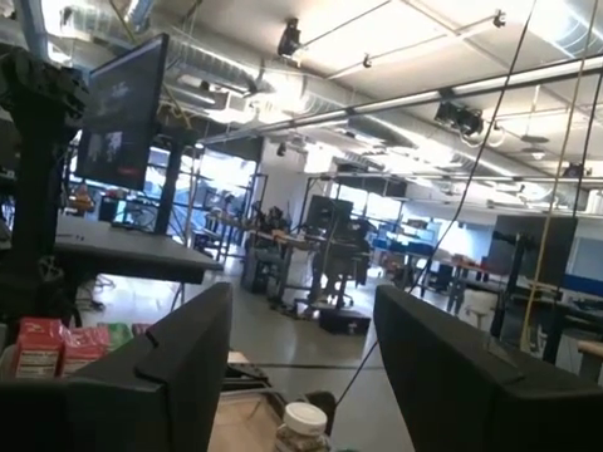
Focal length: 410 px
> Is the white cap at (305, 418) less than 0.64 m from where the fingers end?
yes
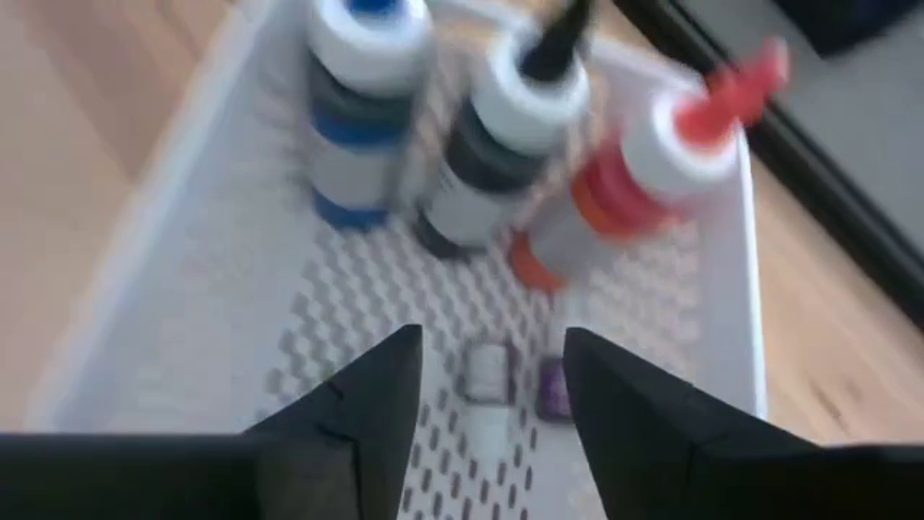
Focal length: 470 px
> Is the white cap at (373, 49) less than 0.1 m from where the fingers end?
yes
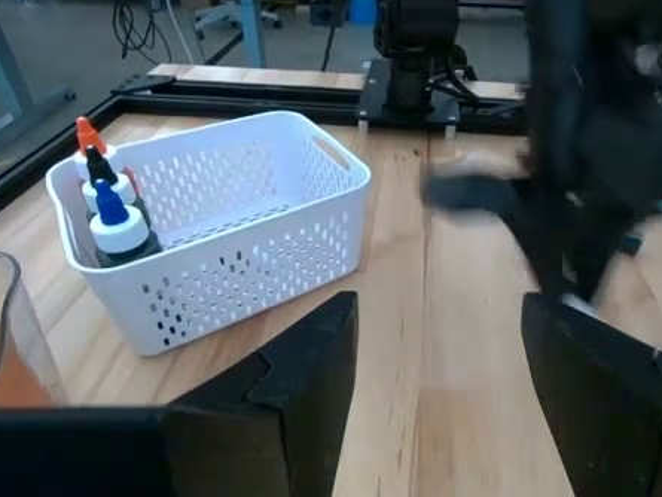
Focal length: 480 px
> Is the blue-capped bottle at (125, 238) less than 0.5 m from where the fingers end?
yes
